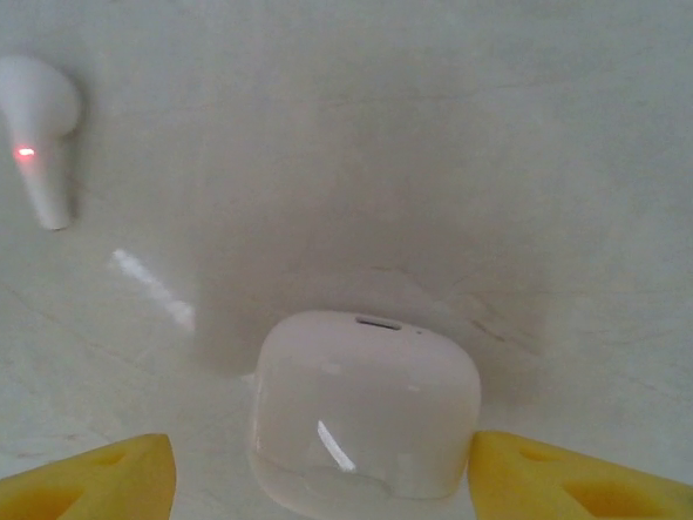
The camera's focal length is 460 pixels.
**Question:** Which horizontal and vertical shift centers the end effector on the white earbud located at 38,100? I need it in m. Reply in plain English.
**Answer:** The horizontal and vertical correction to target the white earbud located at 38,100 is 0.057m to the left and 0.065m up.

**Question:** How far forward along the approach axis does the white earbud located at 38,100 sit relative to the gripper's fingertips? I need it in m. Reply in plain English.
**Answer:** Along the tool axis, the white earbud located at 38,100 sits beyond the tool tip by 0.031m.

